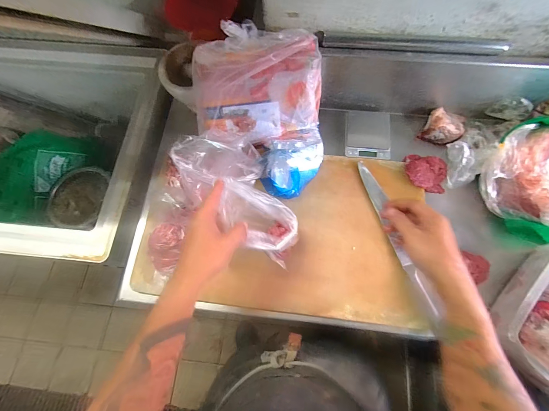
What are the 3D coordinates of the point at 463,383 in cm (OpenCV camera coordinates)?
(22.4, 21.2, 30.0)

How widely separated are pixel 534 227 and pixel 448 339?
0.396 metres

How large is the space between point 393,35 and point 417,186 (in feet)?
1.030

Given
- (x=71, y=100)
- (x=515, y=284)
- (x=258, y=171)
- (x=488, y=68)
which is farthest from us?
(x=71, y=100)

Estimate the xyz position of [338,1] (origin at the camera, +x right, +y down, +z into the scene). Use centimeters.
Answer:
(12.2, -38.8, 48.2)

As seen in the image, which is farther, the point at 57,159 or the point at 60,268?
the point at 60,268

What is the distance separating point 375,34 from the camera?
0.518m

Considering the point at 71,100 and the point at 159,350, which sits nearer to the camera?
the point at 159,350

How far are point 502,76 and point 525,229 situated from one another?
35.5 centimetres

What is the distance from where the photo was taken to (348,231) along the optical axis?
52.6cm

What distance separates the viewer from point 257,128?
58.5 centimetres

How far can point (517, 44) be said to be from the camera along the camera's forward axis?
19.86 inches

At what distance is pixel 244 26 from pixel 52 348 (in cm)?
199.4

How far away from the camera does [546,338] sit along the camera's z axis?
0.387 meters

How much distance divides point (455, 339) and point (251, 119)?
0.523m

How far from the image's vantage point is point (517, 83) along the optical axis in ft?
1.908

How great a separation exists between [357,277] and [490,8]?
0.548 metres

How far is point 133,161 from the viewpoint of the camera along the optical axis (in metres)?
0.685

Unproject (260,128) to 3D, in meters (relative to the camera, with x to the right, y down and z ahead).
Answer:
(-0.033, -0.178, 0.588)

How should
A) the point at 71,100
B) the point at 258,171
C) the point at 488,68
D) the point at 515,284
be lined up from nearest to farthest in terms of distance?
the point at 258,171 < the point at 515,284 < the point at 488,68 < the point at 71,100

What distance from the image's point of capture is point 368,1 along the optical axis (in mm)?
477

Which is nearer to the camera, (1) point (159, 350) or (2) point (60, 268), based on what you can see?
(1) point (159, 350)

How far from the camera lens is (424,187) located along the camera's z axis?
56.2 centimetres
